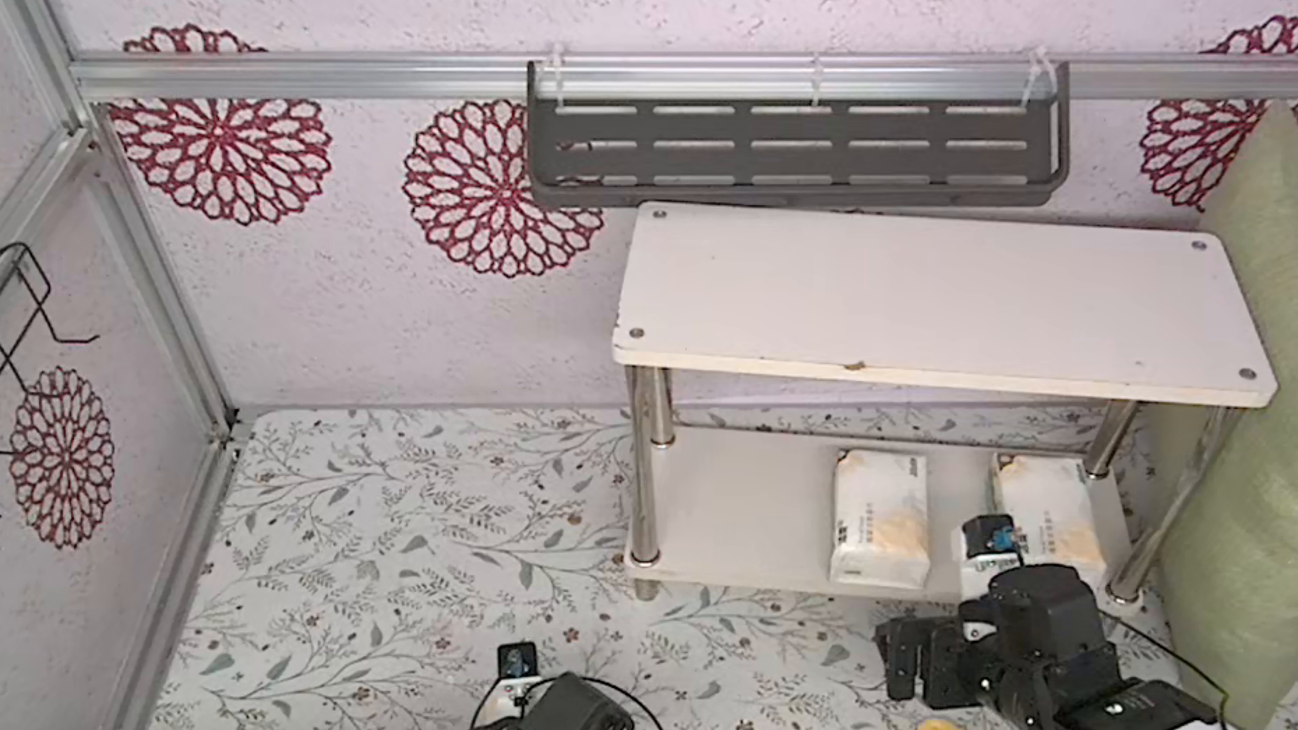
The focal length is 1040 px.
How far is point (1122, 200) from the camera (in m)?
1.09
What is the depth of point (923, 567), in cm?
95.9
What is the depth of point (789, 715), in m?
0.99
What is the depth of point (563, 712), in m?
0.70
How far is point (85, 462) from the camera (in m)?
1.02
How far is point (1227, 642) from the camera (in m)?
0.90
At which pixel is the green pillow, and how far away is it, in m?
(1286, 503), 0.775 m
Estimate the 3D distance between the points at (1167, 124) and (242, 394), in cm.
106.3
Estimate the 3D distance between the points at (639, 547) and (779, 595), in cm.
16.5
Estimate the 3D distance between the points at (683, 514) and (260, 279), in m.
0.54
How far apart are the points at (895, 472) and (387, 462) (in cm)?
57.2
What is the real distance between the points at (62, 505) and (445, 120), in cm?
51.6
